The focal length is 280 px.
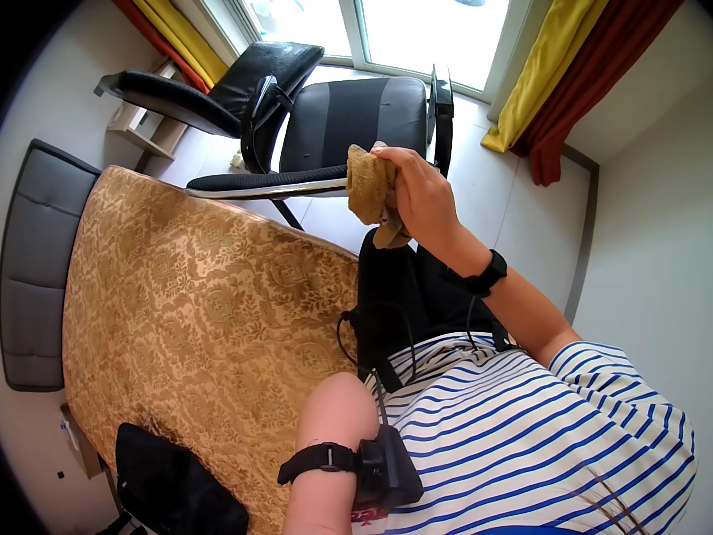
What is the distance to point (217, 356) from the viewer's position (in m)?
0.679

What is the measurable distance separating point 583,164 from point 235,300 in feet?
5.143

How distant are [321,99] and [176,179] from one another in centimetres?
124.8

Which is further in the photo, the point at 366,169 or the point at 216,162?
the point at 216,162

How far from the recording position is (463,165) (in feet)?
3.650

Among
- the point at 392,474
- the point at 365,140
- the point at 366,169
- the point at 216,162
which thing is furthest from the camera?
the point at 216,162

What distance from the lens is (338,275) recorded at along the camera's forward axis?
684 millimetres

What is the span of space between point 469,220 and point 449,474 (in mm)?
1047

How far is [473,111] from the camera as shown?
114.1cm

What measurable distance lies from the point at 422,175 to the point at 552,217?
3.495ft

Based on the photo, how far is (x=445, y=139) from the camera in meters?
0.553

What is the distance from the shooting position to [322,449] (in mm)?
175

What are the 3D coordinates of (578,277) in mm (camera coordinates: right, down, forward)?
(928, 23, 875)

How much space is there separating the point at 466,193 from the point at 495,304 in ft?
2.982

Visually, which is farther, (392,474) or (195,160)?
(195,160)

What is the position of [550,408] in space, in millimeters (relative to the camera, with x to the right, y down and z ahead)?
(163, 119, 167)

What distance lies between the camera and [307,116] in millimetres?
772

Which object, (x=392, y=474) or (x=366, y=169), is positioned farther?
(x=366, y=169)

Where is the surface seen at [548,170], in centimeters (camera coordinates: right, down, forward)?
(83.2, -45.4, 94.1)

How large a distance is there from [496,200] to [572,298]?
1.758 ft

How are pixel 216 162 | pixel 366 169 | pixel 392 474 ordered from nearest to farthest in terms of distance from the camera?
1. pixel 392 474
2. pixel 366 169
3. pixel 216 162

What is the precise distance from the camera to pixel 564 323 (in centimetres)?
27.7

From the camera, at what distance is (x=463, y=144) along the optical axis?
44.92 inches
